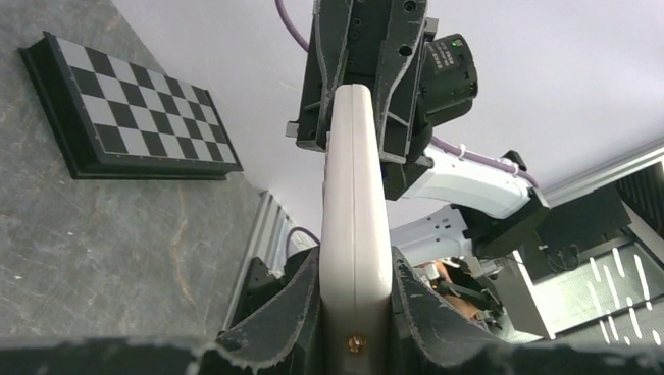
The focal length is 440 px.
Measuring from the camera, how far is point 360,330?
3.99 inches

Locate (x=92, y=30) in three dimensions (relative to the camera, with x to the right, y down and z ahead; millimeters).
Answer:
(-331, -218, 637)

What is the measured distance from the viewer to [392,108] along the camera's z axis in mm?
267

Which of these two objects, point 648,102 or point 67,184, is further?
point 648,102

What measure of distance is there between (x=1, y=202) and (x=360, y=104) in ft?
1.253

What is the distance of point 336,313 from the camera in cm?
10.1

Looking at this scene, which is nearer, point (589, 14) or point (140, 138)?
point (140, 138)

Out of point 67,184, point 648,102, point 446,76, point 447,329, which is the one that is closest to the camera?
point 447,329

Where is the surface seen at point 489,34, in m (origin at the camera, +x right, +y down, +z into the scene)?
(0.276, -0.269, 0.760)

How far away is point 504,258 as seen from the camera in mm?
1128

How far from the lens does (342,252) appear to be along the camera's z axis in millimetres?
105

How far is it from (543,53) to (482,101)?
132 mm

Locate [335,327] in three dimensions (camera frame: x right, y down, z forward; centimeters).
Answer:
(0.1, 3.3, 10.2)

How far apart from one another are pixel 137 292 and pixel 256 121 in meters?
0.435

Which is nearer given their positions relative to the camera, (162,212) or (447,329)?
(447,329)

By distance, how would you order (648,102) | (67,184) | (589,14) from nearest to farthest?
(67,184), (589,14), (648,102)

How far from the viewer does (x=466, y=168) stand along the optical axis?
0.468 meters

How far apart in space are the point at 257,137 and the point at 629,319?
4.239 m

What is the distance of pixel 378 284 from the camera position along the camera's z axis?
101 millimetres

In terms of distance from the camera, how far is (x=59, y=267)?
16.63 inches

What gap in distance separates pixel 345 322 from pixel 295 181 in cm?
81.3

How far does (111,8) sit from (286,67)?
28.1 centimetres

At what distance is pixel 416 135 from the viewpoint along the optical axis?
0.383m
